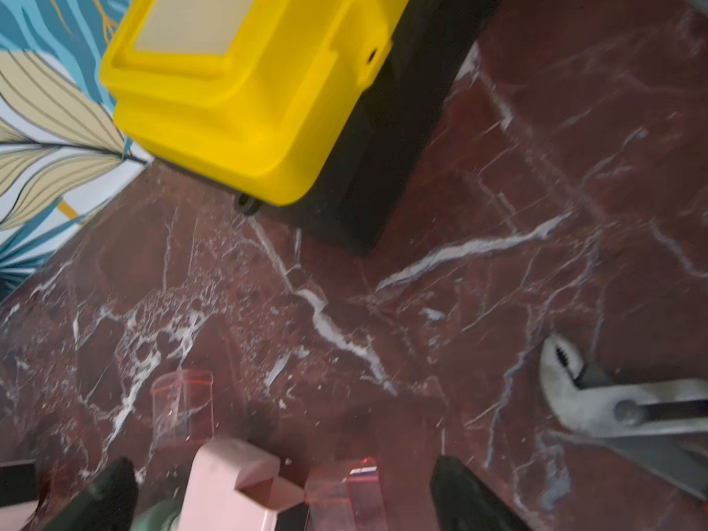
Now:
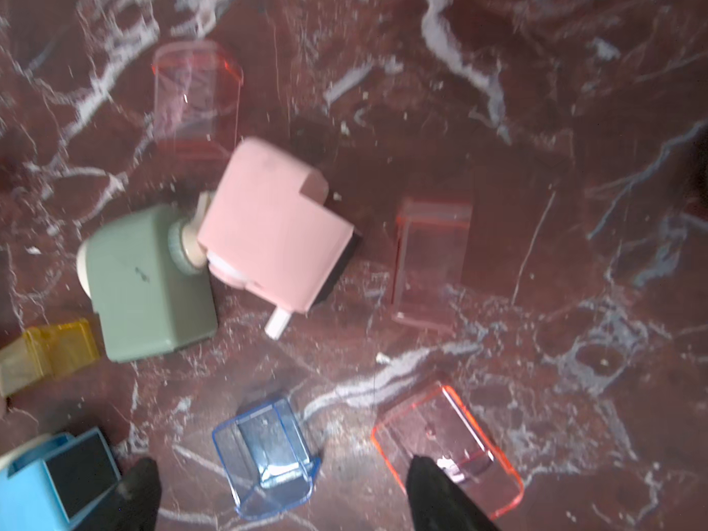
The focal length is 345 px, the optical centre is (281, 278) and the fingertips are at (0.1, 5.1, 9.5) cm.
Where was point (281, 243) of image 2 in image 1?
out of view
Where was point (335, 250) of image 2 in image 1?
out of view
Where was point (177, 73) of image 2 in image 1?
[165, 394]
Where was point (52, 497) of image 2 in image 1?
out of view
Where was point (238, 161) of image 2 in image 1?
[195, 468]
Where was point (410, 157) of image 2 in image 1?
[330, 418]
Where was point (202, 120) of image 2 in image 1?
[187, 418]
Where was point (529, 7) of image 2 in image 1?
[374, 296]
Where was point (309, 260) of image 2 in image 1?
out of view
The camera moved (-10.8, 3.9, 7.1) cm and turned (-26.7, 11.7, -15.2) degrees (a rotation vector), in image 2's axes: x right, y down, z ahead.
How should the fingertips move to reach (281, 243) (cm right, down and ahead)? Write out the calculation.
In image 1: out of view, so can't triangulate
Depth by eye ≈ 17.8 cm
Right of the camera = (x - centre x) · depth / focal length = (281 - 281) · 17.8 / 345 = 0.0 cm
Down from the camera = (y - centre y) · depth / focal length = (243 - 278) · 17.8 / 345 = -1.8 cm
Offset = (right, down, depth) - fingertips = (0.0, -1.8, 17.8) - (0.1, 5.1, 9.5) = (-0.1, -6.9, 8.3) cm
Would the fingertips close on that exact spot? no
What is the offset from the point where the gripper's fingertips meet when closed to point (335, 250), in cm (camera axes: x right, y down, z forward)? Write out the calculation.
In image 1: out of view, so can't triangulate
Depth by eye ≈ 17.2 cm
Right of the camera = (x - centre x) · depth / focal length = (335 - 281) · 17.2 / 345 = 2.7 cm
Down from the camera = (y - centre y) · depth / focal length = (250 - 278) · 17.2 / 345 = -1.4 cm
Offset = (right, down, depth) - fingertips = (2.7, -1.4, 17.2) - (0.1, 5.1, 9.5) = (2.6, -6.5, 7.7) cm
Would the fingertips close on that exact spot? no
